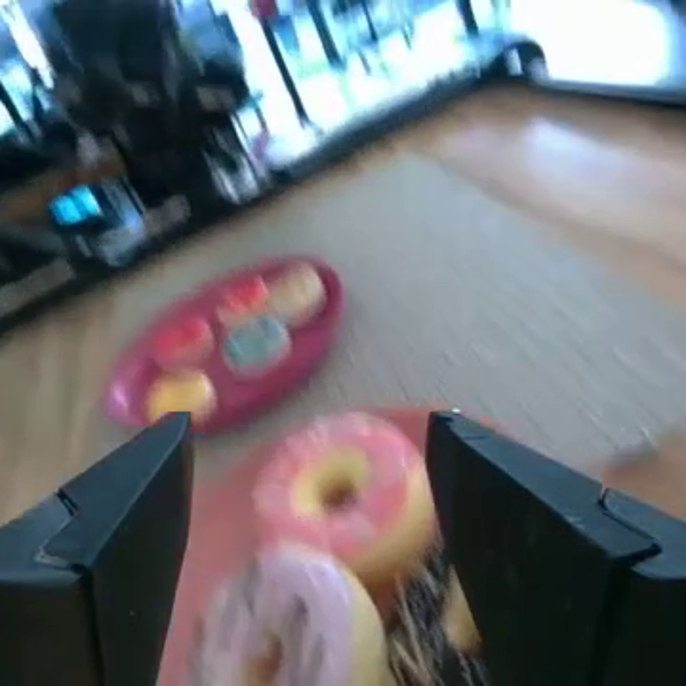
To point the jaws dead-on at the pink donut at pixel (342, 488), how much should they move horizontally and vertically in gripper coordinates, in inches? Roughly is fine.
right by 1, then down by 4
